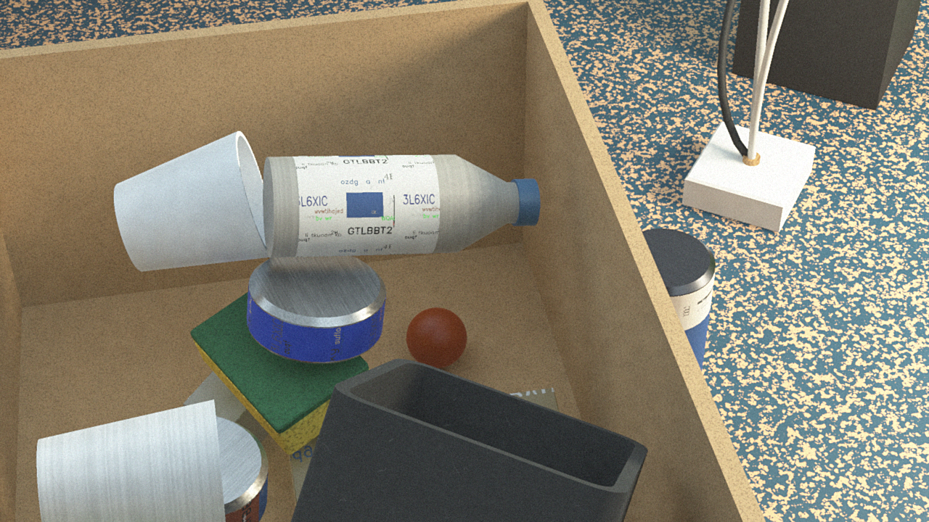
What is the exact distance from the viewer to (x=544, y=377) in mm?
1102

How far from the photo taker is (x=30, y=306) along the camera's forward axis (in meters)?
1.161

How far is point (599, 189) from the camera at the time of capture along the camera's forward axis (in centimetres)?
93.0

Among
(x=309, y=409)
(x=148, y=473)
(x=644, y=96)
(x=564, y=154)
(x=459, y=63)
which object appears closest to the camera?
(x=148, y=473)

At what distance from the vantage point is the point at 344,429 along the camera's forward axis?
0.710 meters

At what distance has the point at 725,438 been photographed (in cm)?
76.7

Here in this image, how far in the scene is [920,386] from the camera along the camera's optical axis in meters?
1.097

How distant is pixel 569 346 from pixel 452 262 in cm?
15.1

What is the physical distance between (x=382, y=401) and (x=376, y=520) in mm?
114

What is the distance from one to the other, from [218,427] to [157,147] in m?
0.254

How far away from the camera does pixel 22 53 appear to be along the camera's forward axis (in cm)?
102.5

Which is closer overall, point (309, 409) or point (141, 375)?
point (309, 409)

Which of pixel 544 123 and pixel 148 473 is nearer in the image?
pixel 148 473

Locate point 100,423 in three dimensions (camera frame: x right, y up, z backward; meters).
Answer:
(-0.249, -0.111, -1.072)

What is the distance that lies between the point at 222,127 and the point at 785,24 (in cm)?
51.4

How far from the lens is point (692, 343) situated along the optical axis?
103.2cm

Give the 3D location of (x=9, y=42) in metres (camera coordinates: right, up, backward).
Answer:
(-0.416, 0.200, -1.433)
